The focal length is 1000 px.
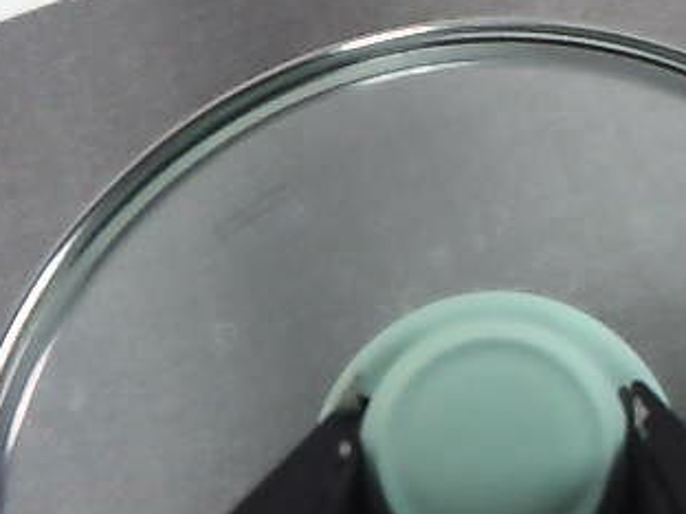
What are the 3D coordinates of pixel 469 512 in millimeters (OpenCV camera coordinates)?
(13, 26, 103)

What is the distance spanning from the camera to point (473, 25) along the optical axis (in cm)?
17.2

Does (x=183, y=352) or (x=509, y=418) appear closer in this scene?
(x=509, y=418)

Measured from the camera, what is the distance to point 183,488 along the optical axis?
406 millimetres

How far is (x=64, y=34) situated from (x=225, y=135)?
37.9 cm

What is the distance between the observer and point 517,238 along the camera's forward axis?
0.407 meters

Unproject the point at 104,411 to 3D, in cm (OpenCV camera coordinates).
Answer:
(-8.7, 5.7, 39.4)

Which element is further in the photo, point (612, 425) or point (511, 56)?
point (511, 56)

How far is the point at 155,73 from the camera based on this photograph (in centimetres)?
50.5

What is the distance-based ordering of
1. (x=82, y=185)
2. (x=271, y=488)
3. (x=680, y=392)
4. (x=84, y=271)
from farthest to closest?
1. (x=82, y=185)
2. (x=680, y=392)
3. (x=84, y=271)
4. (x=271, y=488)

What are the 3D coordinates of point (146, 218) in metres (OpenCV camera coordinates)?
(-0.032, -0.007, 0.171)

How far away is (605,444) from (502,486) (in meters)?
0.012

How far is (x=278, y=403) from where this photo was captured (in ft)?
1.350

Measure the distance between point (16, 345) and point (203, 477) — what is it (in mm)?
255

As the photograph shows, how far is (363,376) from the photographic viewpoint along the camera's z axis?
11.9 centimetres

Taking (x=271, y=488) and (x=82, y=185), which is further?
(x=82, y=185)

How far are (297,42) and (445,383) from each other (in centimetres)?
41.3

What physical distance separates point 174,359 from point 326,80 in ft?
0.793

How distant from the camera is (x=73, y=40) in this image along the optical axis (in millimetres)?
519

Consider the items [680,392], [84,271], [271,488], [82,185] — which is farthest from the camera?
[82,185]

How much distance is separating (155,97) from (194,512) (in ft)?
0.661

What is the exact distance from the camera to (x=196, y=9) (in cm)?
51.7

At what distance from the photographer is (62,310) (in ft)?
0.548
